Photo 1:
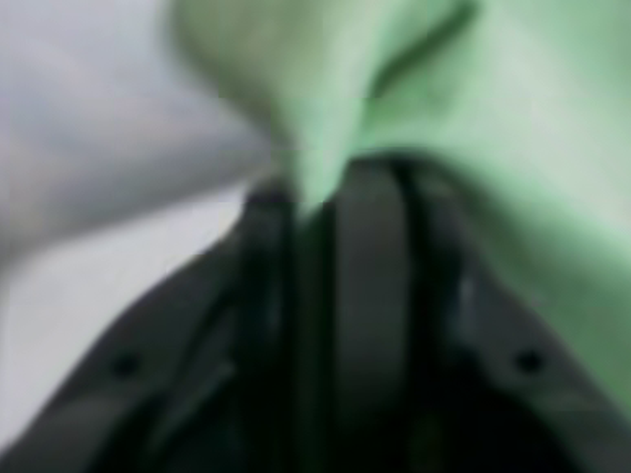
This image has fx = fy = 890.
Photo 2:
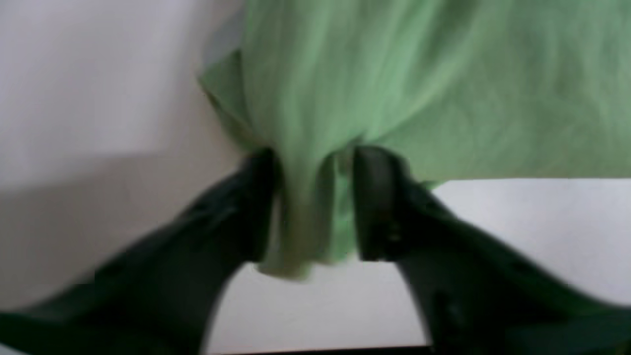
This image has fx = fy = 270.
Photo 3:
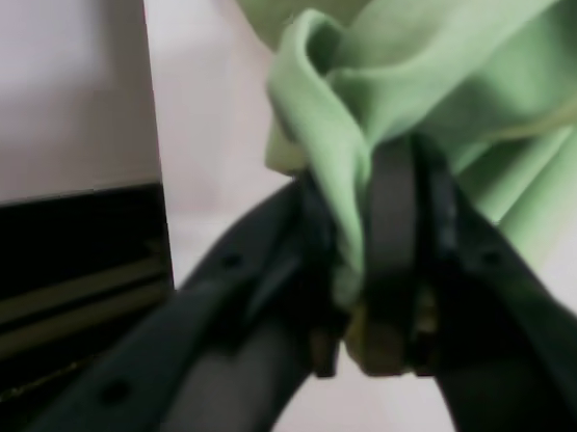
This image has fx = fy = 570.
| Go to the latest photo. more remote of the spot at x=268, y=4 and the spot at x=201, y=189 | The spot at x=201, y=189 |
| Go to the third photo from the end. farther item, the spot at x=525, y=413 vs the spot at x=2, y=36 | The spot at x=2, y=36 |
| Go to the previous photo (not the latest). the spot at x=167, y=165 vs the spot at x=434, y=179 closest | The spot at x=434, y=179 |
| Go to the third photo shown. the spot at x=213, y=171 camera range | 37.8 cm |
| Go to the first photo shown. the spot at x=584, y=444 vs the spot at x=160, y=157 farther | The spot at x=160, y=157 |
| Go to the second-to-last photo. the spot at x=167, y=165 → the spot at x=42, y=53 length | 10.3 cm |
